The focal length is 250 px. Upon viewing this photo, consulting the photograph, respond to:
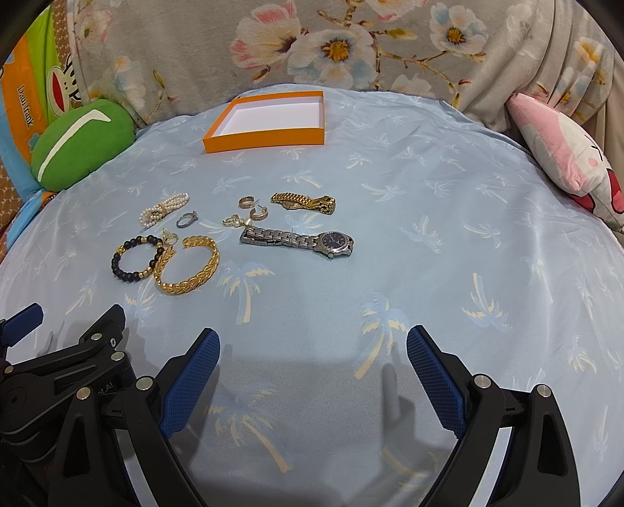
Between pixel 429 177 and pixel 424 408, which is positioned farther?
pixel 429 177

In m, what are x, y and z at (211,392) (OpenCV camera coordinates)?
(-0.056, 0.076, 0.114)

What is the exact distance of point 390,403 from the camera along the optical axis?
110 mm

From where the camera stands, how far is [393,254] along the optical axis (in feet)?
0.623

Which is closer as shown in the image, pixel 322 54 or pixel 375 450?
pixel 375 450

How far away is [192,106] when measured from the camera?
0.549 metres

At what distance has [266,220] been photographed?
228 millimetres

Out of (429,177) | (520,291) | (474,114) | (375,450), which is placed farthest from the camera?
(474,114)

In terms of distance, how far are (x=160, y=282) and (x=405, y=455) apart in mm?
201

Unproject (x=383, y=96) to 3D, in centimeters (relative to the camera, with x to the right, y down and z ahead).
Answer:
(18.1, -40.5, 52.8)

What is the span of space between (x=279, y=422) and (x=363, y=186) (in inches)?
9.56

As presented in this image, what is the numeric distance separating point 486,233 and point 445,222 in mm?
49

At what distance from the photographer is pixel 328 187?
0.271 meters

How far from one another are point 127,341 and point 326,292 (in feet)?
0.495

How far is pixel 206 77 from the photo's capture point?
0.491m

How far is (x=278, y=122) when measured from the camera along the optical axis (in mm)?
442

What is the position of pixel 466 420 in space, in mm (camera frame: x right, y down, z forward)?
(49, 52, 53)

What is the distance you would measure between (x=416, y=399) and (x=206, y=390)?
4.58 inches

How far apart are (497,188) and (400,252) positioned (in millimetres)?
250

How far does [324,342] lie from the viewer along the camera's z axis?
5.46 inches

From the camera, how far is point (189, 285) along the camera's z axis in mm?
167

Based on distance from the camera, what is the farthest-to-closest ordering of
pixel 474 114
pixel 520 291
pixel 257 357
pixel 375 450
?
pixel 474 114 > pixel 520 291 > pixel 257 357 > pixel 375 450

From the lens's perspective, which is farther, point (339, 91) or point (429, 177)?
point (339, 91)
